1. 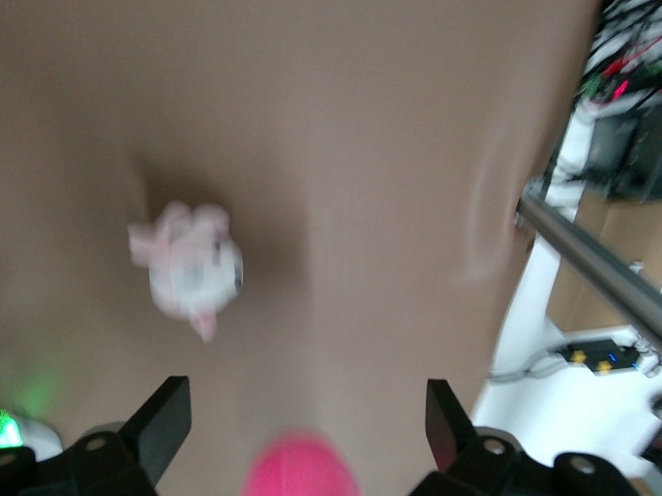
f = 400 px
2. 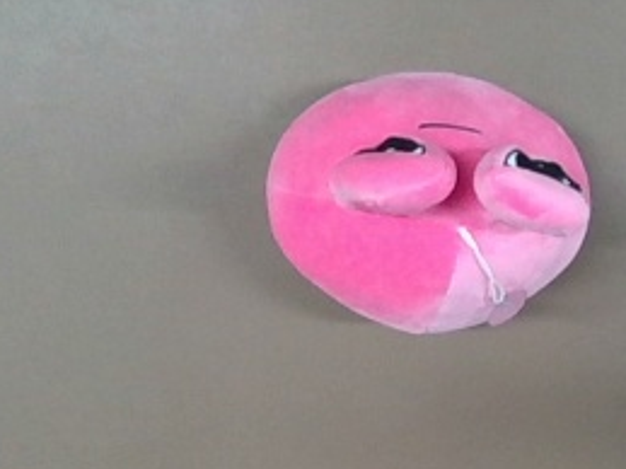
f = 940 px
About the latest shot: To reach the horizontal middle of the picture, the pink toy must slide left.
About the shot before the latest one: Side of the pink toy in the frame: left.
